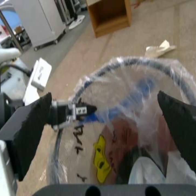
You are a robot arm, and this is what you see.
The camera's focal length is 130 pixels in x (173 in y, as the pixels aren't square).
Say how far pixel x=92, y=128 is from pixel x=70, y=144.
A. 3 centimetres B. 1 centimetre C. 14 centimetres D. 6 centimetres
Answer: D
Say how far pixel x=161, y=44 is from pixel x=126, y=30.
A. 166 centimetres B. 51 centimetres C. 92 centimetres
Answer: B
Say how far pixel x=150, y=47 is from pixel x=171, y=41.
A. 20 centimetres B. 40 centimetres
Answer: A
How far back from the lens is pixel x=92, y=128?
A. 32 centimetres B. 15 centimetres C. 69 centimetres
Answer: A
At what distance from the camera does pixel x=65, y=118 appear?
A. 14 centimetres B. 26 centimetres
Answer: B
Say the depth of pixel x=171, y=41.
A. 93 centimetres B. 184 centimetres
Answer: A
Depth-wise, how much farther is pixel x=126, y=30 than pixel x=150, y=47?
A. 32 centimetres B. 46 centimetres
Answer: B
